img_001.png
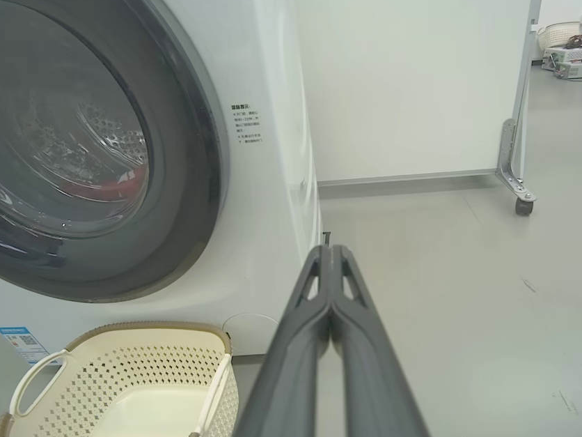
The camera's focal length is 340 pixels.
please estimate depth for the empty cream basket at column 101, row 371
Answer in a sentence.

The picture puts the empty cream basket at column 101, row 371 at a depth of 56.3 centimetres.

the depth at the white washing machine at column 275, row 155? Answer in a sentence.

Seen from the camera, the white washing machine at column 275, row 155 lies at a depth of 41.6 centimetres.

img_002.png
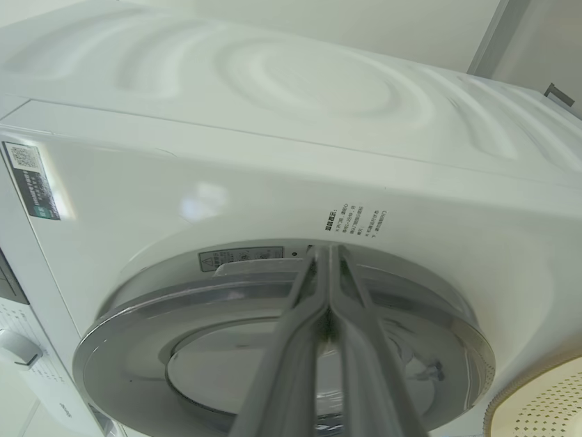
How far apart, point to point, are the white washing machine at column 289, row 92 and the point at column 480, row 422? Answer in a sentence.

Measured in 3D, the distance from the white washing machine at column 289, row 92 to the point at column 480, row 422 is 56.4 centimetres.

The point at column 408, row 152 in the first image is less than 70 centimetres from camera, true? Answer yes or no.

no

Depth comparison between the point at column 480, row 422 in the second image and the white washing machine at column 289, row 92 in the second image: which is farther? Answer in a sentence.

When the point at column 480, row 422 in the second image and the white washing machine at column 289, row 92 in the second image are compared by camera distance, the farther is the point at column 480, row 422 in the second image.

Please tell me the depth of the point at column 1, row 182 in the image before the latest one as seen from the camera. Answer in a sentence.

Seen from the camera, the point at column 1, row 182 in the image before the latest one lies at a depth of 49.4 centimetres.

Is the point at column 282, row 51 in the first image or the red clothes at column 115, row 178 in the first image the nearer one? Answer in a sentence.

In the comparison between the point at column 282, row 51 in the first image and the red clothes at column 115, row 178 in the first image, the closer to the camera is the point at column 282, row 51 in the first image.

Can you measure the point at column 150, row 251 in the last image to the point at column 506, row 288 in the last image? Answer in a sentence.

The point at column 150, row 251 in the last image and the point at column 506, row 288 in the last image are 33.0 centimetres apart.

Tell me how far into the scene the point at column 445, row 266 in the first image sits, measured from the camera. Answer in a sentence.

The range from the camera to the point at column 445, row 266 in the first image is 77.8 centimetres.

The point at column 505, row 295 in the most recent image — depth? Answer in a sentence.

From the lens, the point at column 505, row 295 in the most recent image is about 31.8 centimetres away.

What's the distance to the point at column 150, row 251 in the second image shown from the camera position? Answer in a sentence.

In camera coordinates, the point at column 150, row 251 in the second image shown has a depth of 30.0 centimetres.

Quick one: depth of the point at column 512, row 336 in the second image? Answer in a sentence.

The point at column 512, row 336 in the second image is at a depth of 35.6 centimetres.

